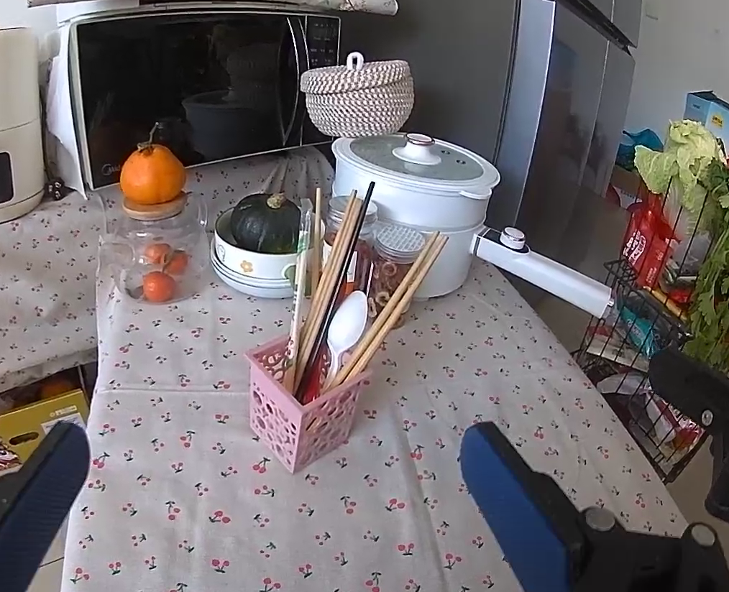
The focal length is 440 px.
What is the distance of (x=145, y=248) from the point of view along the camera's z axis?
48.7 cm

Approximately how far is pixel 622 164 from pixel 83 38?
2691 mm

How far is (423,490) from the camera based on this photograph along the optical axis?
1.227ft

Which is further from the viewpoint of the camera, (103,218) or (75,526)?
(103,218)

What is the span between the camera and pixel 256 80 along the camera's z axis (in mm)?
619

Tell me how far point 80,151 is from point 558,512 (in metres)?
0.631

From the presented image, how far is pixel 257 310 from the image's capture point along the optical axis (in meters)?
0.545

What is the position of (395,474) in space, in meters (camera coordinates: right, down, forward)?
(0.034, 0.163, 0.384)

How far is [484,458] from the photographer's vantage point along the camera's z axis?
10.4 centimetres

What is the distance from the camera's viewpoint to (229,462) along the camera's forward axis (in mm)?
364

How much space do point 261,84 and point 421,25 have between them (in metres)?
0.359

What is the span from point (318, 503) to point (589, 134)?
1.001m

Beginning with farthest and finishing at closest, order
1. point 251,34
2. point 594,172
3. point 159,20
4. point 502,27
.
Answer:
point 594,172
point 502,27
point 251,34
point 159,20

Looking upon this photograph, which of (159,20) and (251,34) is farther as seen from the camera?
(251,34)

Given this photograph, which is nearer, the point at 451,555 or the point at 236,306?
the point at 451,555

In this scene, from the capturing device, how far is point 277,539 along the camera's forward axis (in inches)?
12.25

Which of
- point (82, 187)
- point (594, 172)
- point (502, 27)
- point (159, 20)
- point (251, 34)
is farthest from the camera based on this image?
point (594, 172)

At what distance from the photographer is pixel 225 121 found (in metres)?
0.620

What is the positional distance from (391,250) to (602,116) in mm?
871

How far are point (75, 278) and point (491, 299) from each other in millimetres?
636

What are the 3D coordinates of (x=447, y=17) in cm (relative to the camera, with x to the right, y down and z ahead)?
(18.1, -51.2, 70.1)

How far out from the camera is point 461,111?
77.0 centimetres

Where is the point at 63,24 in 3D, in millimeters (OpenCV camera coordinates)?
(-395, -392, 424)
